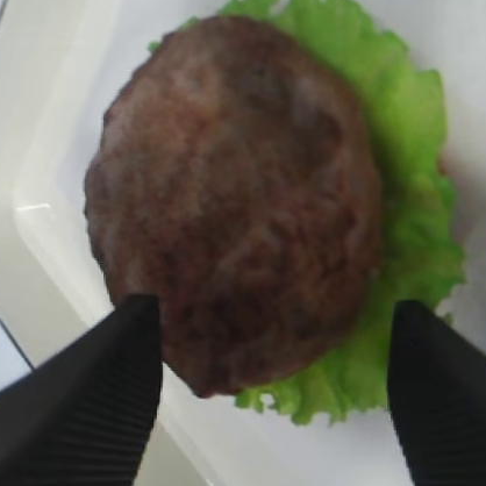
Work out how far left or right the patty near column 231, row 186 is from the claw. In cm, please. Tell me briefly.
Should be 1.1 centimeters left.
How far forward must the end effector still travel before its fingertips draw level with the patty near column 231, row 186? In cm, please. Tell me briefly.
Close to 2.1 centimeters.
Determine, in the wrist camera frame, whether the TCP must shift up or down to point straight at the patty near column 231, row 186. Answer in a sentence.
Shift up, then it points at the patty near column 231, row 186.
